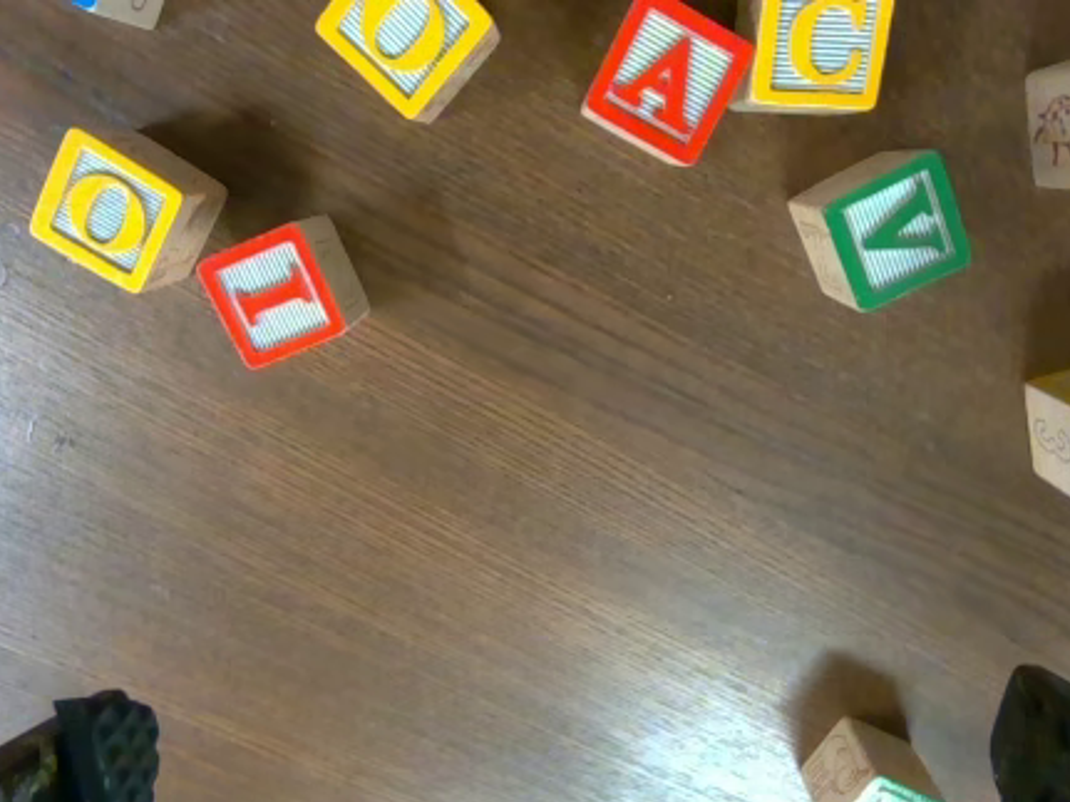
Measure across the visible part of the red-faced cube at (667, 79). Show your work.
True size ~ 2.9 cm
Edges: (613, 49), (722, 109)
Size in the image = sqrt((722 - 613)**2 + (109 - 49)**2) = 124 px
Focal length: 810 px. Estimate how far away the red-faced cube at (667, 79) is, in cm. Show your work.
Depth = focal length * true size / size in the image = 810 * 2.9 / 124 = 18.9 cm
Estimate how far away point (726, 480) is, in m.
0.254
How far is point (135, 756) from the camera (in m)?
0.086
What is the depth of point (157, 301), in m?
0.237
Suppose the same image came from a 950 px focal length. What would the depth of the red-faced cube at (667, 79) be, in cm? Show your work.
Depth = focal length * true size / size in the image = 950 * 2.9 / 124 = 22.2 cm
